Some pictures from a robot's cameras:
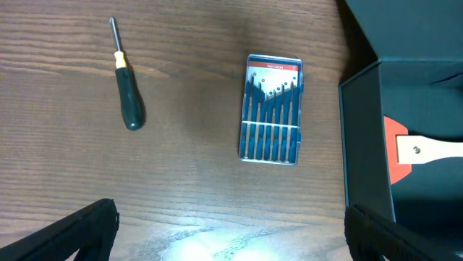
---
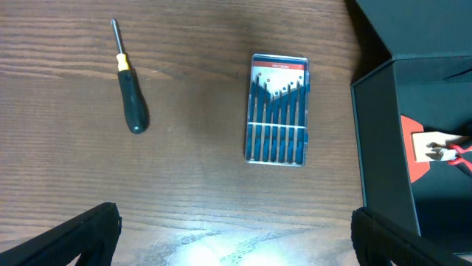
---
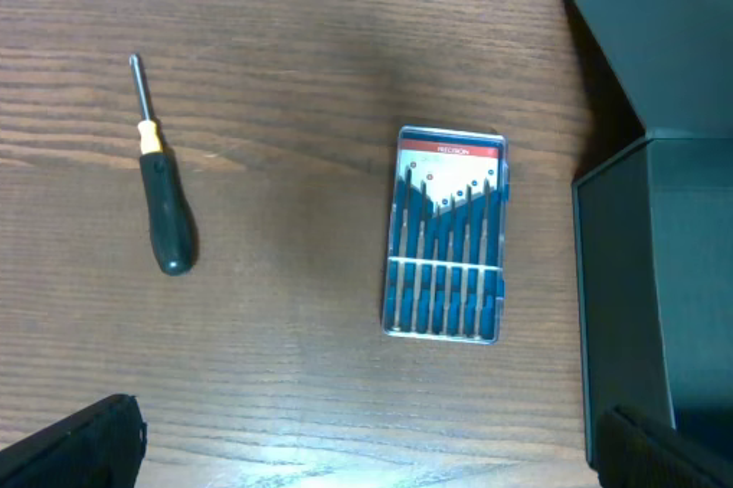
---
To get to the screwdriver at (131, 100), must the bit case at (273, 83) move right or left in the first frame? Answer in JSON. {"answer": "left"}
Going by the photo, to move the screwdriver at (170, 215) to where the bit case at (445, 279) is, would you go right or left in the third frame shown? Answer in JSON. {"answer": "right"}
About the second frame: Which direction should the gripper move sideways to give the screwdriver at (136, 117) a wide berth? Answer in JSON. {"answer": "right"}
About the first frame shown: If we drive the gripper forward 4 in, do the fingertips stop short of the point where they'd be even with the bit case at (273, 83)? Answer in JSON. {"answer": true}
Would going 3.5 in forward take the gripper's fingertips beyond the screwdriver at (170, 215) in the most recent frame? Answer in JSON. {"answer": false}
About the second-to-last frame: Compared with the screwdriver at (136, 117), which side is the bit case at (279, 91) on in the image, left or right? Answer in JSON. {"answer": "right"}
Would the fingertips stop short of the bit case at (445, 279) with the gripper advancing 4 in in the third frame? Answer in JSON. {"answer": true}
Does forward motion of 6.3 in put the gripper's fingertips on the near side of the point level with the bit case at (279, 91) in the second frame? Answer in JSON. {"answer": true}
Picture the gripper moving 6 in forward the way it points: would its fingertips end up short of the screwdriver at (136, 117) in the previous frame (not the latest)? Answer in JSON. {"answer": true}
